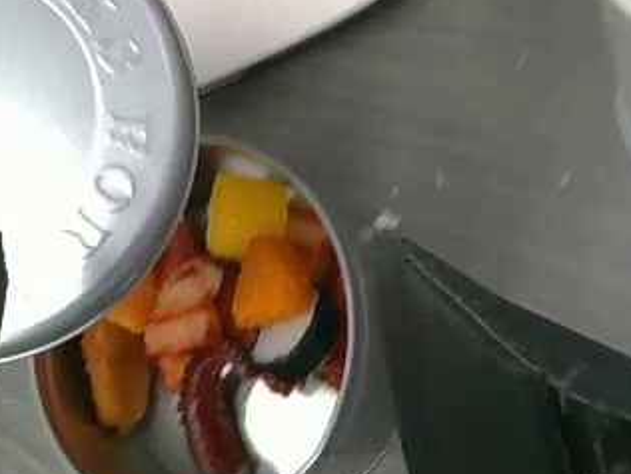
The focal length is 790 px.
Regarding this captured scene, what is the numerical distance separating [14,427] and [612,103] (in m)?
0.297

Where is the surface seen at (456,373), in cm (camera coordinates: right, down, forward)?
(1.8, 1.8, 10.9)

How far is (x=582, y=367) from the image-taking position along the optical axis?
0.296 feet

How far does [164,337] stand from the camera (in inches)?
11.92

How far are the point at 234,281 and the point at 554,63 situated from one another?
5.78 inches

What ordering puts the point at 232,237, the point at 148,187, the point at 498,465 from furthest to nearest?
1. the point at 232,237
2. the point at 148,187
3. the point at 498,465

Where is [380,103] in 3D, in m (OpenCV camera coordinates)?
(0.027, -0.056, 0.332)

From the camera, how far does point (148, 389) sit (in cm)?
33.4

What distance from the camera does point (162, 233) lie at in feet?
0.663

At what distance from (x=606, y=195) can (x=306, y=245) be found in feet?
0.348

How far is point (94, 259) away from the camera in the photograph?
194mm

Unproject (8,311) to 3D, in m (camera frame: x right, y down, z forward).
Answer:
(-0.077, 0.019, 0.191)

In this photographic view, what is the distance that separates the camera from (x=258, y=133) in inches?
13.89

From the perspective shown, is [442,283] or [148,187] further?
[148,187]

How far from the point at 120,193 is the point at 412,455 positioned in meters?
0.102

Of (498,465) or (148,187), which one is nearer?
(498,465)

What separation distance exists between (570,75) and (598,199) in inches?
1.92

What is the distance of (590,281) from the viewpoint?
0.288 m

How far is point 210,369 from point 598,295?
0.140 m

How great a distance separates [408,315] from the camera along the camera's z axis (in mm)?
131

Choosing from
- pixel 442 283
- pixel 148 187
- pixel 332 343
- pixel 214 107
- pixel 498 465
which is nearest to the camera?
pixel 498 465

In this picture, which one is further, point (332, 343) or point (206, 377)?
point (206, 377)

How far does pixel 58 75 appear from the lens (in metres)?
0.195
